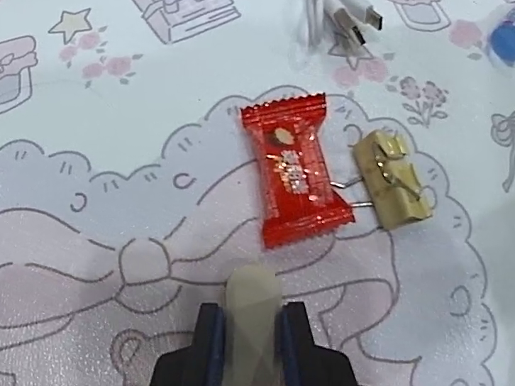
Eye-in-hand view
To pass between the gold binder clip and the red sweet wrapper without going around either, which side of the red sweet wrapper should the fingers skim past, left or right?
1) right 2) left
1) right

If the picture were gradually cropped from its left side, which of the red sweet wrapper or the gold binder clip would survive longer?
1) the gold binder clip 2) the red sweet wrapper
1) the gold binder clip

